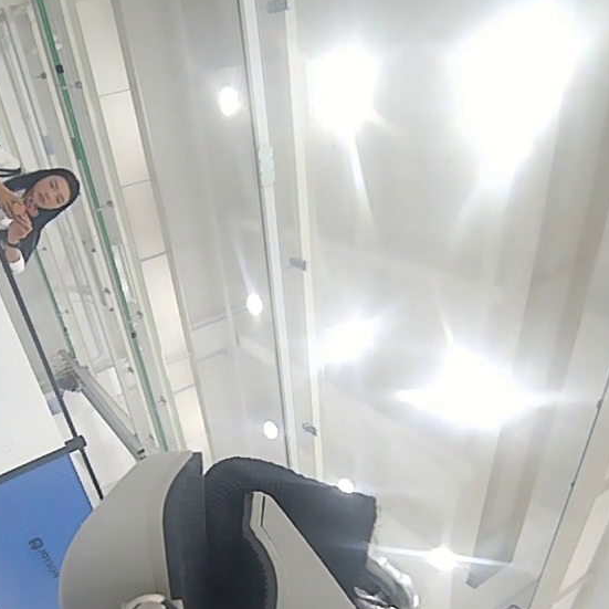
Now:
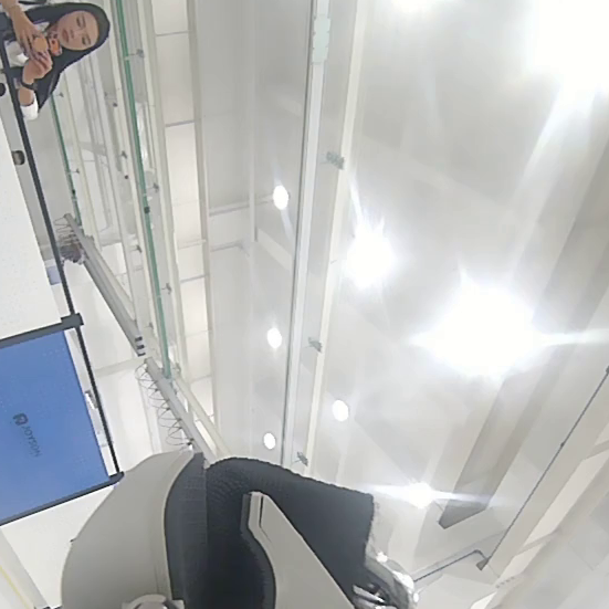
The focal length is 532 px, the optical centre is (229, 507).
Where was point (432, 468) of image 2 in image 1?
[449, 530]
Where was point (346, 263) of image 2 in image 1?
[325, 351]
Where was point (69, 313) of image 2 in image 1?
[72, 437]
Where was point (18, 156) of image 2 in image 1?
[11, 306]
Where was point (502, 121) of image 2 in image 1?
[443, 204]
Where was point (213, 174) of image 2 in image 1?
[190, 294]
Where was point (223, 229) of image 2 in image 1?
[206, 340]
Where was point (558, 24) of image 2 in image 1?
[477, 112]
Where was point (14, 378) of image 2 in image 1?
[27, 505]
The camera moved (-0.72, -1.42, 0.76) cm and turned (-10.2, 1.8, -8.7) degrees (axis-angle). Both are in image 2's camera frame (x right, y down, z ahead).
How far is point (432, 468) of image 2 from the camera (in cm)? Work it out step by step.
Same point in image 1: (449, 530)
Lens distortion: small
Corrected for the turn = (449, 530) rotated by (10.2, -1.8, 8.7) degrees = (431, 467)
Disparity in x = 431 − 432 = -1 px, too small to triangulate
Estimated depth ≈ 562.5 cm
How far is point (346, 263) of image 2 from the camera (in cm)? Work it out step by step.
Same point in image 1: (325, 351)
Lens distortion: small
Corrected for the turn = (325, 351) rotated by (10.2, -1.8, 8.7) degrees = (345, 260)
Disparity in y = 260 − 263 = -3 px, too small to triangulate
Estimated depth ≈ 539.0 cm
